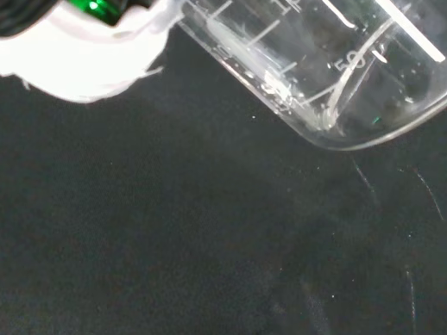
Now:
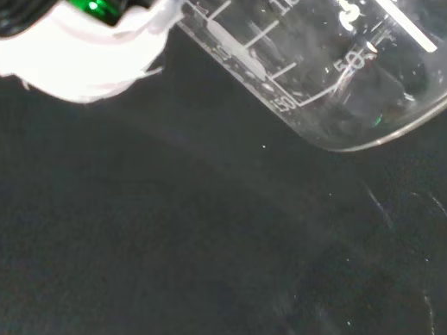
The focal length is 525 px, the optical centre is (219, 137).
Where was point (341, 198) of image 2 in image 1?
[329, 172]
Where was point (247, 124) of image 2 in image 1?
[238, 94]
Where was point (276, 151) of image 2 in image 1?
[266, 123]
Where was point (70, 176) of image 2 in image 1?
[53, 141]
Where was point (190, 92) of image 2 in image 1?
[180, 58]
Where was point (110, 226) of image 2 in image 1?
[94, 194]
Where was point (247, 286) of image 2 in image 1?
[233, 257]
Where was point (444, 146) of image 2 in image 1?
[431, 124]
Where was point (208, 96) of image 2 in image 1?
[199, 63]
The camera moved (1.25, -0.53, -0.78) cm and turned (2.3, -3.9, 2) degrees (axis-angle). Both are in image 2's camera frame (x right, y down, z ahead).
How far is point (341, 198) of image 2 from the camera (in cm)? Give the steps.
Same point in image 1: (329, 172)
Lens distortion: small
With the camera's turn undone = (329, 172) rotated by (-2.3, 3.9, -2) degrees = (369, 189)
Shift in x = 369 - 341 = 28 px
Pixels from centre = 369 - 219 = 150 px
Depth = (focal length * move right - pixels from centre * move ahead) / shift = (525 * 1.25 - 150 * (-0.78)) / 28 = (656.25 - (-117)) / 28 = 773.25 / 28 = 27.6 cm
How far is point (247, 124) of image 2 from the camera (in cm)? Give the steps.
Same point in image 1: (238, 94)
Lens distortion: small
With the camera's turn undone = (238, 94) rotated by (-2.3, 3.9, -2) degrees = (273, 114)
Shift in x = 273 - 247 = 26 px
Pixels from centre = 273 - 219 = 54 px
Depth = (focal length * move right - pixels from centre * move ahead) / shift = (525 * 1.25 - 54 * (-0.78)) / 26 = (656.25 - (-42.12)) / 26 = 698.37 / 26 = 26.9 cm
